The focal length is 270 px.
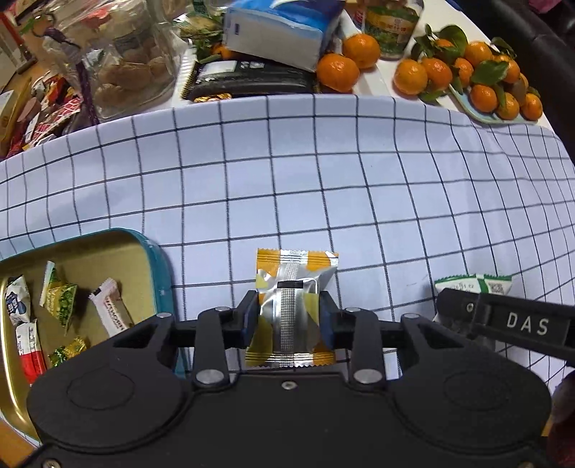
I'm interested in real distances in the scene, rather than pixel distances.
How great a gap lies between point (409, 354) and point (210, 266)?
17.3 cm

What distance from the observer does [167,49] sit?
249 millimetres

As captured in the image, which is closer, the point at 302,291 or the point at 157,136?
the point at 302,291

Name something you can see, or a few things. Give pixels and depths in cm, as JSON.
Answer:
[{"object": "yellow snack packet", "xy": [293, 298], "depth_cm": 15.0}]

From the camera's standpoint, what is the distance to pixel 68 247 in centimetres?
19.3

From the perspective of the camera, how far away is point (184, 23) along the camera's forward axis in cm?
25.4

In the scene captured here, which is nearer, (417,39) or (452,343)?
(452,343)

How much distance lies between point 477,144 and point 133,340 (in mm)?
353

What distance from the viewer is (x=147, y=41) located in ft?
0.739

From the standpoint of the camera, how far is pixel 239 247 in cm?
21.7

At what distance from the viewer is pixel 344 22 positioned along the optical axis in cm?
28.9

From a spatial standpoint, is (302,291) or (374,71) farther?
(374,71)

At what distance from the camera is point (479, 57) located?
22.5 cm

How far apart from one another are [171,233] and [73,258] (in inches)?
4.73

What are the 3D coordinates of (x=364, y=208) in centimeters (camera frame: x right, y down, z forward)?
(6.4, -2.2, 22.6)

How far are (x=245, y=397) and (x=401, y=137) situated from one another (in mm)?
266

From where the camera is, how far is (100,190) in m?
0.215

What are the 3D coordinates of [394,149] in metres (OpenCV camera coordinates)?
(0.104, -0.085, 0.244)
